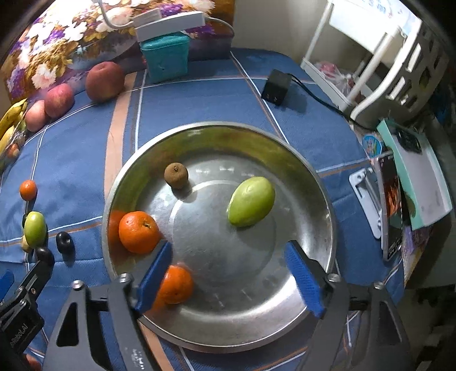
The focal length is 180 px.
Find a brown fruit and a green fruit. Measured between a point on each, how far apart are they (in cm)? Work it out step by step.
Brown fruit: pixel (176, 175), depth ≈ 17.2 cm
Green fruit: pixel (251, 201), depth ≈ 15.6 cm
Offset in the image plane ≈ 7.8 cm
Depth offset = 17.2 - 15.6 = 1.6 cm
Total distance = √(offset in the image plane² + depth offset²) = √(7.8² + 1.6²) = 8.0 cm
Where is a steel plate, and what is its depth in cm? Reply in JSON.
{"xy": [319, 182], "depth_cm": 17.6}
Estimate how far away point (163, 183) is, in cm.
18.5
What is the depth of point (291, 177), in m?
0.20
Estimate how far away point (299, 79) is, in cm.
31.6
